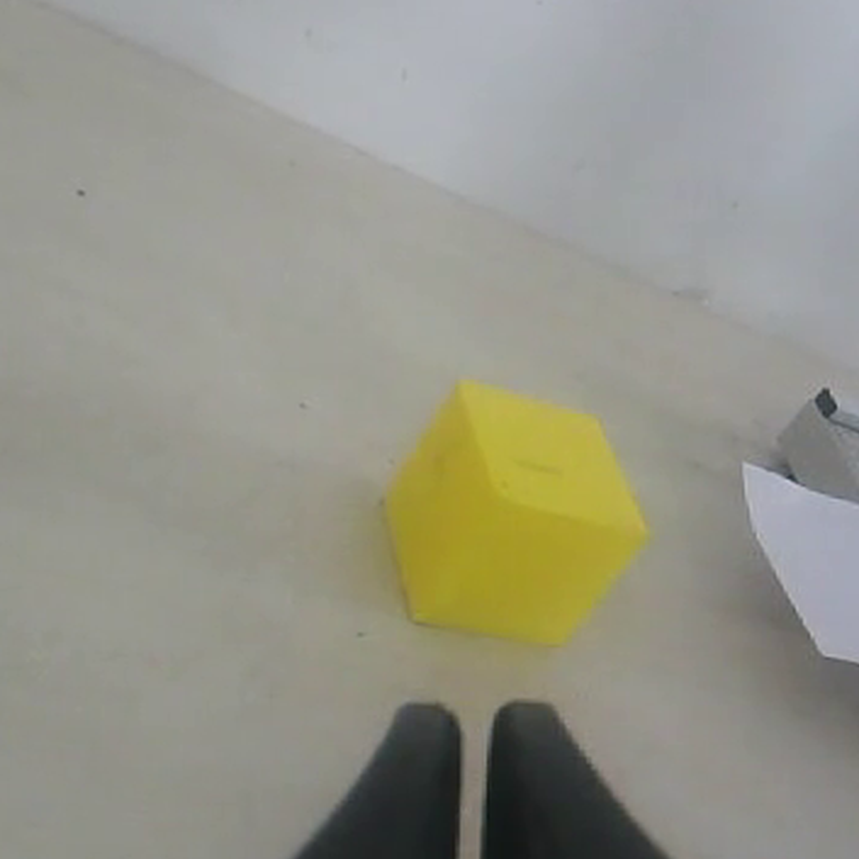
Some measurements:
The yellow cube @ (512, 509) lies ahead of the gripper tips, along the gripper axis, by 24 cm.
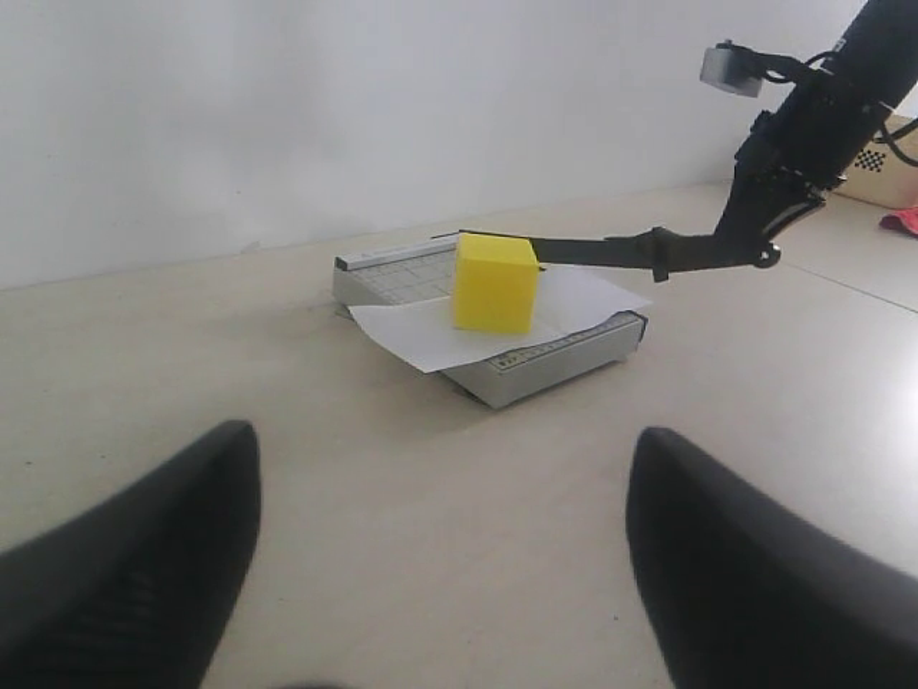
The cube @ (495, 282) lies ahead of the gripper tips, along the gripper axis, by 41 cm.
